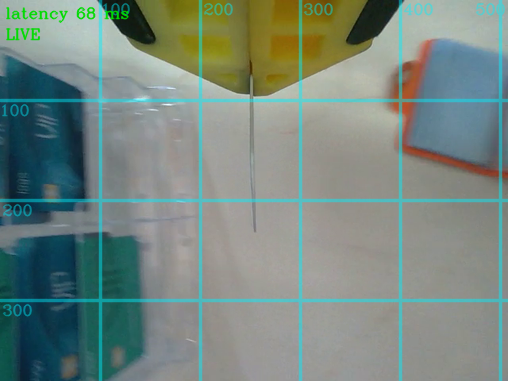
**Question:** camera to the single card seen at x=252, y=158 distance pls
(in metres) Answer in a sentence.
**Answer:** The camera's distance to the single card seen at x=252, y=158 comes out to 0.258 m.

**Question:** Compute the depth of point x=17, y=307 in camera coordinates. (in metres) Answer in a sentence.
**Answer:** The distance between the lens and point x=17, y=307 is 0.161 m.

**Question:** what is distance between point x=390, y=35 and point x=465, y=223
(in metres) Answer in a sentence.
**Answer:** Measured in 3D, the distance from point x=390, y=35 to point x=465, y=223 is 0.171 m.

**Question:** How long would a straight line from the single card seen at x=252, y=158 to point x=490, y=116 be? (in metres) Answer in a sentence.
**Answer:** The single card seen at x=252, y=158 and point x=490, y=116 are 0.198 m apart.

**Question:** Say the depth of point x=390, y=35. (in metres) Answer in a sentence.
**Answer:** Point x=390, y=35 appears at a camera distance of 0.270 m.

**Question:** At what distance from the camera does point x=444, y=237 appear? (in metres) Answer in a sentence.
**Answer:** The range from the camera to point x=444, y=237 is 0.251 m.

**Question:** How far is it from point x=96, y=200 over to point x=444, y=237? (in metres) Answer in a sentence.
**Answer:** Point x=444, y=237 lies at a distance from point x=96, y=200 of about 0.286 m.

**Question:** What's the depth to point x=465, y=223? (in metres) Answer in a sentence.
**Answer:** Seen from the camera, point x=465, y=223 lies at a depth of 0.252 m.

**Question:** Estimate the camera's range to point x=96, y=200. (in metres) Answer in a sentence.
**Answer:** The estimated depth of point x=96, y=200 from the camera is 0.257 m.

